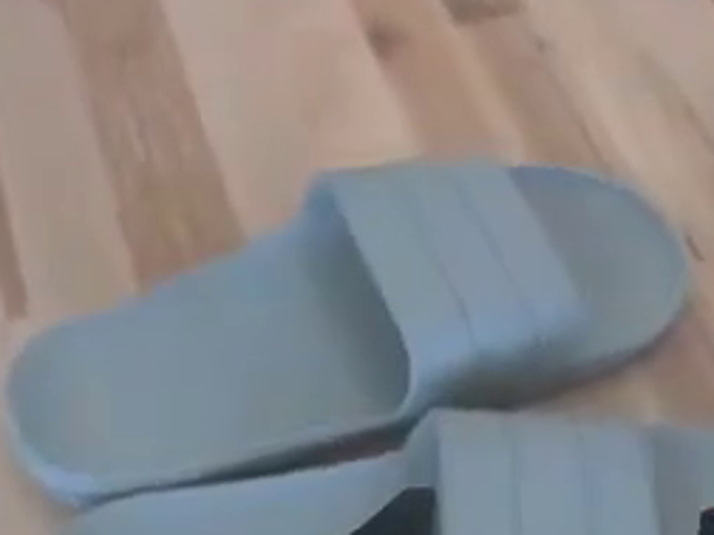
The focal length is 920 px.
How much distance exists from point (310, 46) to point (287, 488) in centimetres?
23.4

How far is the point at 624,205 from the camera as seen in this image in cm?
37.4

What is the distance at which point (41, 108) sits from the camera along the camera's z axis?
45.0 centimetres

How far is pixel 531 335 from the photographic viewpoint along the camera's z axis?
314 millimetres

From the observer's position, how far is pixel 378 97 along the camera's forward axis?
1.454ft

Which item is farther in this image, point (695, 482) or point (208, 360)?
point (208, 360)

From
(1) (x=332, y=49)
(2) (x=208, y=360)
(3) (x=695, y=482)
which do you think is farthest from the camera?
(1) (x=332, y=49)

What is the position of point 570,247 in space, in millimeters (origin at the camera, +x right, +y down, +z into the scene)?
(86, -8, 363)

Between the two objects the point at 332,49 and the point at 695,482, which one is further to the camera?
the point at 332,49

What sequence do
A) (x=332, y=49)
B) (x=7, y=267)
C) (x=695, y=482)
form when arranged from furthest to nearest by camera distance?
(x=332, y=49) → (x=7, y=267) → (x=695, y=482)

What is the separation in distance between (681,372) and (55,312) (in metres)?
0.26

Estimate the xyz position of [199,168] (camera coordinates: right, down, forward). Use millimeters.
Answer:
(-68, -43, 426)

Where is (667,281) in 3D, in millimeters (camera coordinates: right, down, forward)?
(124, 5, 354)

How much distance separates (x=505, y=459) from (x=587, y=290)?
99 millimetres

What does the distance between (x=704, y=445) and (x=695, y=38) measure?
230 mm

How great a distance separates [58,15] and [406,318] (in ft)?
0.91

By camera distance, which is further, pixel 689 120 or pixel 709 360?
pixel 689 120

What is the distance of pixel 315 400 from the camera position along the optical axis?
33.4cm

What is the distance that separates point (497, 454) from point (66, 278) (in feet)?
0.68

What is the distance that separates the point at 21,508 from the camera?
34.7cm

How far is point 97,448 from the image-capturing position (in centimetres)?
32.4

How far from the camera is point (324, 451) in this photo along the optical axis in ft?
1.07

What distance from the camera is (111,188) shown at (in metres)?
0.42
